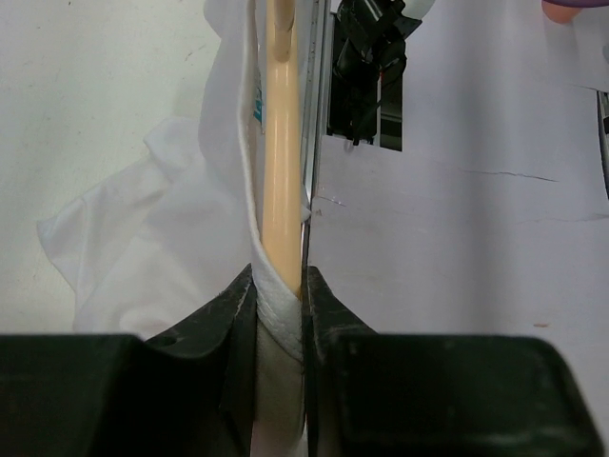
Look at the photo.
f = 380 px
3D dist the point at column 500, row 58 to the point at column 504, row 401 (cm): 74
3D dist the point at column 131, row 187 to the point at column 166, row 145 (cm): 7
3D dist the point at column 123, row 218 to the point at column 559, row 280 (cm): 61
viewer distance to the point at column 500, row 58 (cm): 63
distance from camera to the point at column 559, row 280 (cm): 55
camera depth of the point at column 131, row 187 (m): 0.44
